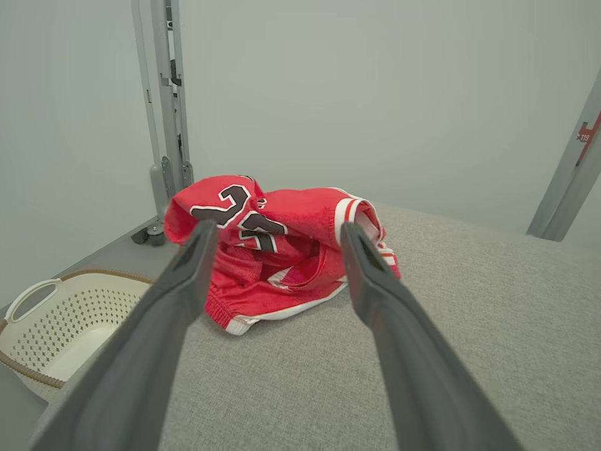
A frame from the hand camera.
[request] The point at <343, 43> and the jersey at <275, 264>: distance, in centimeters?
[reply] About 60.5 cm
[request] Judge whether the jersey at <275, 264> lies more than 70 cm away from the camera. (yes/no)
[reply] No
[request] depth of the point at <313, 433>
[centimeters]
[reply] About 20.8 cm
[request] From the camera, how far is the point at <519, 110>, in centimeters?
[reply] About 64.7 cm
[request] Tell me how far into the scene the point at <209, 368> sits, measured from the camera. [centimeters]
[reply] About 23.9 cm
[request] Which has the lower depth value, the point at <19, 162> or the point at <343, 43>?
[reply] The point at <19, 162>
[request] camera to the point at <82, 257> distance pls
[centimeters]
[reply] About 73.1 cm
